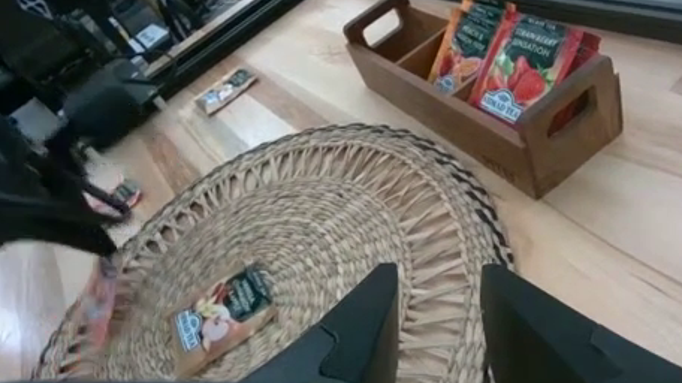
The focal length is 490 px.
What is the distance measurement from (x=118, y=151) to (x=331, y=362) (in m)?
0.657

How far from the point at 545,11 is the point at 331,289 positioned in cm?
31.6

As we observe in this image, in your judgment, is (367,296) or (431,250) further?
(431,250)

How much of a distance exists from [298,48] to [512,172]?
0.405 metres

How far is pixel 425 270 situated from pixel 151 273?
0.249 meters

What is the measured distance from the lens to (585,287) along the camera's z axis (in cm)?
24.0

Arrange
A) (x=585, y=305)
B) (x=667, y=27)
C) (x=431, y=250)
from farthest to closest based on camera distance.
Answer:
(x=667, y=27) > (x=431, y=250) > (x=585, y=305)

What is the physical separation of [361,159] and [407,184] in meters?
0.061

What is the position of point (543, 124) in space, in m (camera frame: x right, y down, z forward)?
(0.116, -0.038, 0.267)

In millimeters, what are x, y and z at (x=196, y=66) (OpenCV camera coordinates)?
(-199, -174, 704)

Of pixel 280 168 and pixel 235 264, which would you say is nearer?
pixel 235 264

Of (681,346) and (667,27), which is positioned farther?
(667,27)

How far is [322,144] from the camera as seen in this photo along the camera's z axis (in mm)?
439

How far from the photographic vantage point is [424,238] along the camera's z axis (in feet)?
1.015

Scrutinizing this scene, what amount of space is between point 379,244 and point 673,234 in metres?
0.173

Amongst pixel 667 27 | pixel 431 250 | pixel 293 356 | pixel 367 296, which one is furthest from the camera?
pixel 667 27

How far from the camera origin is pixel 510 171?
11.86 inches

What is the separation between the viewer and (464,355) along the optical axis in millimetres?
242

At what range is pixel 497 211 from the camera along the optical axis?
29.9 cm

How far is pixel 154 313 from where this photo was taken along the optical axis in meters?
0.384

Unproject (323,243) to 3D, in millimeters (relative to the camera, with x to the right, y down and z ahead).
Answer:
(-11, 37, 350)

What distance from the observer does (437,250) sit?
0.297 m

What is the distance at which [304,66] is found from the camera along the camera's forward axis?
582mm
